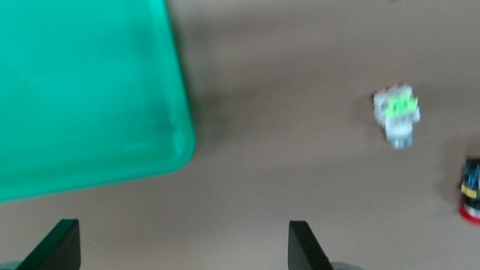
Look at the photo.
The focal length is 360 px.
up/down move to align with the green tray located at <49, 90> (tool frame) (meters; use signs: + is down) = -0.048
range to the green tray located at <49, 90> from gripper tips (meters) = 0.277
